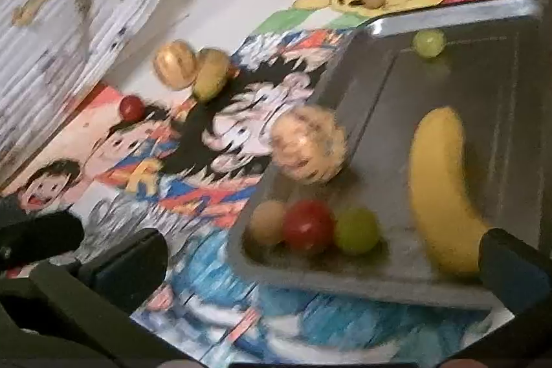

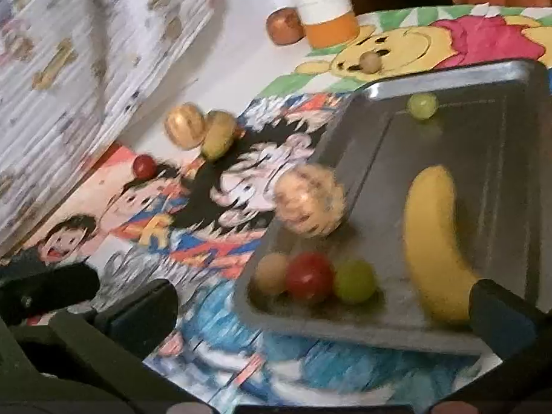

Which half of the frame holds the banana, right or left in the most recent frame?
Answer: right
